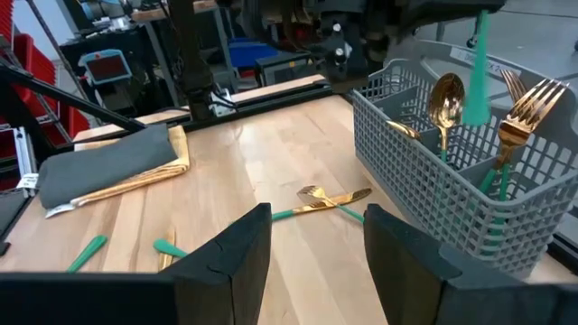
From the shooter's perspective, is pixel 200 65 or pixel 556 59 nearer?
pixel 200 65

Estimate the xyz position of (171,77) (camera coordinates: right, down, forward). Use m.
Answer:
(-1.093, -0.791, 2.646)

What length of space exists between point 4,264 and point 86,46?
7.729 ft

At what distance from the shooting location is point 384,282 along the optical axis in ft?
0.289

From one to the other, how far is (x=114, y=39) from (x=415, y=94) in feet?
8.442

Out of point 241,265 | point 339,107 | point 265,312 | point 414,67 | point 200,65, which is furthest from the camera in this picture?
point 339,107

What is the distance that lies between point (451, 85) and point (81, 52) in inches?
106.18

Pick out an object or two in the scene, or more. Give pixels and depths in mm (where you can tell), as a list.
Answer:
- grey wire basket (433, 167)
- gold spoon (448, 95): 350 mm
- handle (477, 77): 222 mm

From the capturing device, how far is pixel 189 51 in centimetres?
60.4

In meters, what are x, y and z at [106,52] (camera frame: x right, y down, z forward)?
(-1.432, -0.860, 2.233)

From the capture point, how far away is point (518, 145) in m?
0.253

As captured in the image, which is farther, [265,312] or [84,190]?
[84,190]

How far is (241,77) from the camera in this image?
2.907 m

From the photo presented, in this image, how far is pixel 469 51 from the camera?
12.97 inches

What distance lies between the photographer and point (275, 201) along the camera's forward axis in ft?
1.540

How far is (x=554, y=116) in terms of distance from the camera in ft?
0.837

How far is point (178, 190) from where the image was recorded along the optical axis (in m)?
0.529

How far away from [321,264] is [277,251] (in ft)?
0.201
